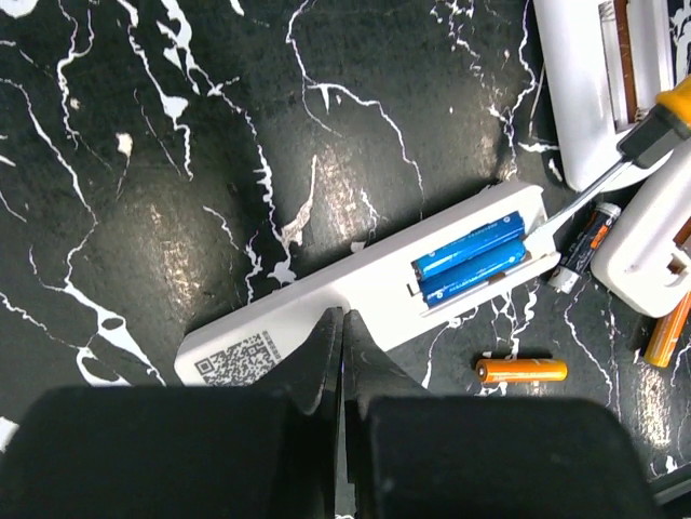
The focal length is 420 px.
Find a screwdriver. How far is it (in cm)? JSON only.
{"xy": [663, 129], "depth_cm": 13.0}
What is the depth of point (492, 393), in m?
0.203
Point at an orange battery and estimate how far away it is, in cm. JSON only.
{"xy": [492, 370], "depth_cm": 18.9}
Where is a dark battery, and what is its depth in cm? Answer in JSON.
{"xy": [574, 262], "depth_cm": 18.2}
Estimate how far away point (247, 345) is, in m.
0.153
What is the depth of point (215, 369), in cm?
15.5
